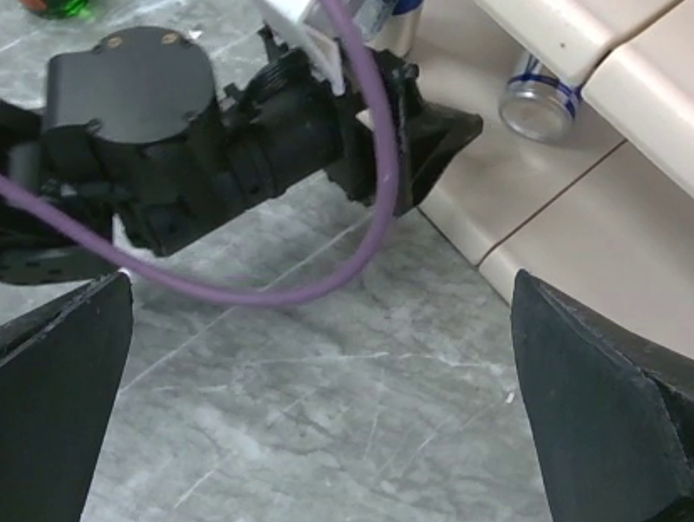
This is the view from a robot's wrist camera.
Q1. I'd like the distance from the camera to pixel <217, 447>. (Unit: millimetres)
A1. Somewhere near 414 millimetres.

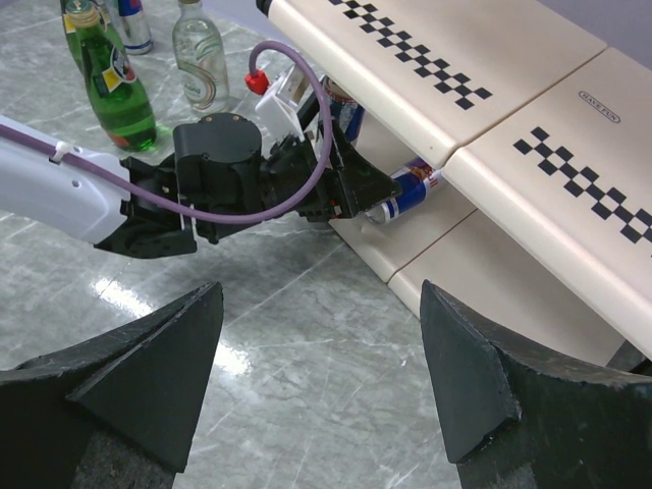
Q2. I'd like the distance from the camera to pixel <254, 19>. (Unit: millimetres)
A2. Somewhere near 712 millimetres.

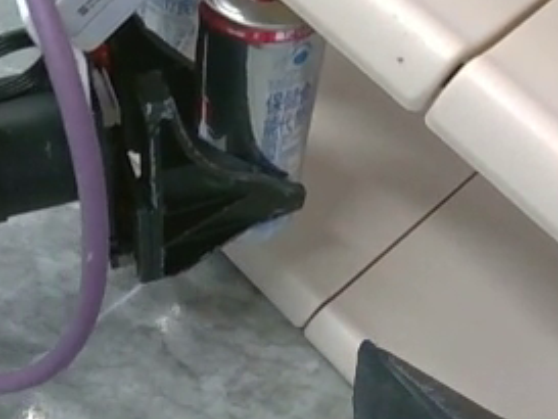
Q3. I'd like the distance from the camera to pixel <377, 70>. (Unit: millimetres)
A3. Somewhere near 267 millimetres.

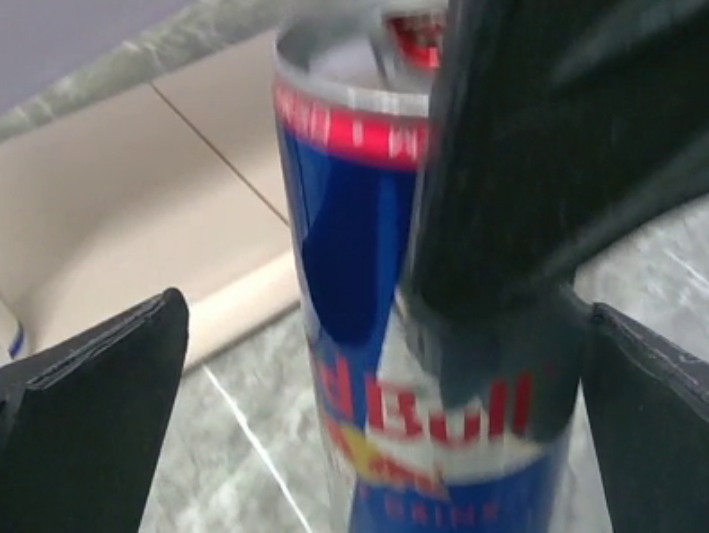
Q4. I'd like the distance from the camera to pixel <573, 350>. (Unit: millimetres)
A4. Somewhere near 117 millimetres.

